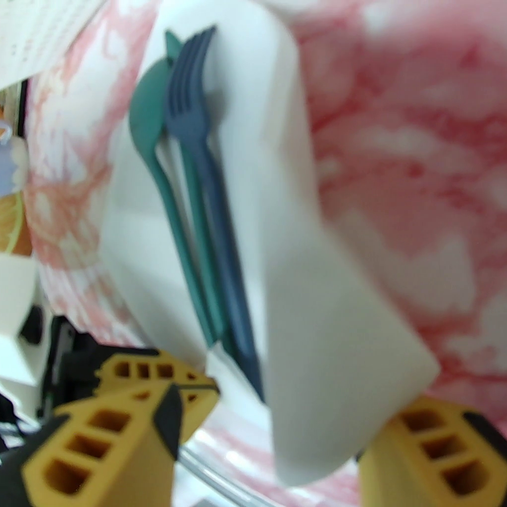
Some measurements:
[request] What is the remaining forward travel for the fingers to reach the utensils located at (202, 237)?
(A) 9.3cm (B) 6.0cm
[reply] B
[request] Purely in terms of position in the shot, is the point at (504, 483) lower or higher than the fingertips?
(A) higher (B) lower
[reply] B
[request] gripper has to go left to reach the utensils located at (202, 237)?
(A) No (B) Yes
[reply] B
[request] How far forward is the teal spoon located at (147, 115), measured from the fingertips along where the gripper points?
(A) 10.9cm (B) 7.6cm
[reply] B
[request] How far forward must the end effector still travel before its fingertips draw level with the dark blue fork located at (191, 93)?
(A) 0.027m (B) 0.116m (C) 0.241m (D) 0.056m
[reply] D
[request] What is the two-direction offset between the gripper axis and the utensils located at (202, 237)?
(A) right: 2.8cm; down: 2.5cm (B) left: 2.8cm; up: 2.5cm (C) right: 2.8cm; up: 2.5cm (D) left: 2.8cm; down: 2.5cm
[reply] B
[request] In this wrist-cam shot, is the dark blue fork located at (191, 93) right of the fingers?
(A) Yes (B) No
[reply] B
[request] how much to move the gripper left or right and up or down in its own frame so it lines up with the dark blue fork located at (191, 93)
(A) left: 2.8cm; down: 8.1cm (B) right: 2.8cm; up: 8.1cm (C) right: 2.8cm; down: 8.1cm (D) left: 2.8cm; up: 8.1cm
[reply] D
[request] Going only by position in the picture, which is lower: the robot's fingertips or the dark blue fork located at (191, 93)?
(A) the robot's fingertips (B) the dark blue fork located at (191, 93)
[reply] A
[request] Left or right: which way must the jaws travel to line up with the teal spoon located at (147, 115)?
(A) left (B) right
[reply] A
